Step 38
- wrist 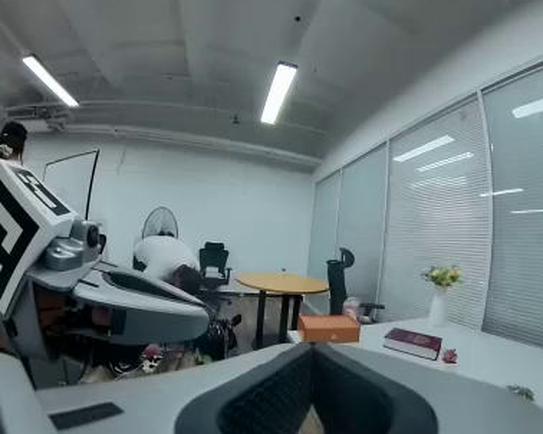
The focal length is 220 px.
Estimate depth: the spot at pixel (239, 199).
3.93m

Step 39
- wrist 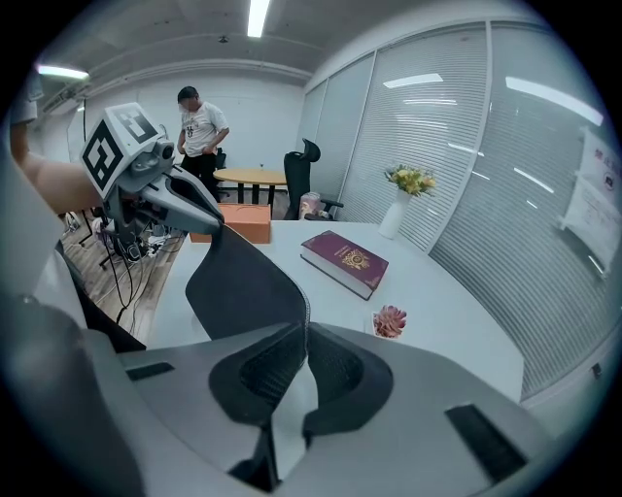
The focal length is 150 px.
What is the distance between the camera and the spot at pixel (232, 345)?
0.06m

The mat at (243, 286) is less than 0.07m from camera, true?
nope

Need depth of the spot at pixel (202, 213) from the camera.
0.15m

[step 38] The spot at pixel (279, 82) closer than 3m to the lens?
yep

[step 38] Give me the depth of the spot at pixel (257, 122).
3.94m

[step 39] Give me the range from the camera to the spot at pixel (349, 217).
1.45m

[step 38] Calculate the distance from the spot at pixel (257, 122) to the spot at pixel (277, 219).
1.83m

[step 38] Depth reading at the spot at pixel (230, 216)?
3.86m

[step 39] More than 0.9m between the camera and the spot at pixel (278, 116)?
yep

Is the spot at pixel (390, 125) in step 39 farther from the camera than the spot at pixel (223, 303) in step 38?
nope

